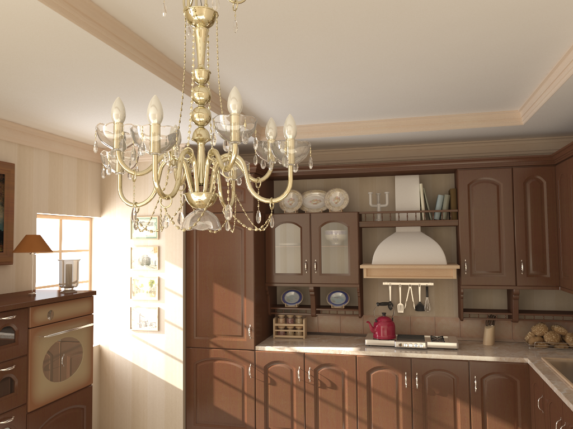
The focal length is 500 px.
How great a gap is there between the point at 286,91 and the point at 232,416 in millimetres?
2611

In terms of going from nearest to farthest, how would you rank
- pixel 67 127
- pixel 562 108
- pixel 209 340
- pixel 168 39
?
pixel 168 39 → pixel 562 108 → pixel 67 127 → pixel 209 340

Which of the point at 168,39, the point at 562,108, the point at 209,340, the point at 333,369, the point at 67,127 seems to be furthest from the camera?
the point at 209,340

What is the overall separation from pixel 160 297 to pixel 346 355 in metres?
1.60

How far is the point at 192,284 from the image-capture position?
13.6 feet

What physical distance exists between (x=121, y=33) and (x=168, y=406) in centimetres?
310

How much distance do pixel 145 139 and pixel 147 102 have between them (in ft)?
6.73

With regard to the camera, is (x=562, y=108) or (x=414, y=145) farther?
(x=414, y=145)

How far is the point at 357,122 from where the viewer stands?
385cm

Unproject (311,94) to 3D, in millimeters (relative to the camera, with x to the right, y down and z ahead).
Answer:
(156, -758, 3118)

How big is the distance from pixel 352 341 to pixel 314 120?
72.6 inches

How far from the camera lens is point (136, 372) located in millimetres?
4185

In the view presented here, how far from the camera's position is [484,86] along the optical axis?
3.01 meters

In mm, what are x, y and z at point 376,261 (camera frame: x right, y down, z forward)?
(730, 382, 4006)

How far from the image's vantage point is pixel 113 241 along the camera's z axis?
4302 millimetres

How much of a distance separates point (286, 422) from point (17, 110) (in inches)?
116

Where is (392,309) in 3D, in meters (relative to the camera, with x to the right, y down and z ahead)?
(0.92, 0.83, 4.31)

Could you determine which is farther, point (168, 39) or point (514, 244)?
point (514, 244)

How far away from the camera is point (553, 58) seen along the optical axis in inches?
100.0

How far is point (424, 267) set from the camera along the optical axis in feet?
12.5

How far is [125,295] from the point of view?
4.25 meters

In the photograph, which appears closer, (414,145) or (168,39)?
(168,39)

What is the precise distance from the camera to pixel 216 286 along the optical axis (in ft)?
13.4
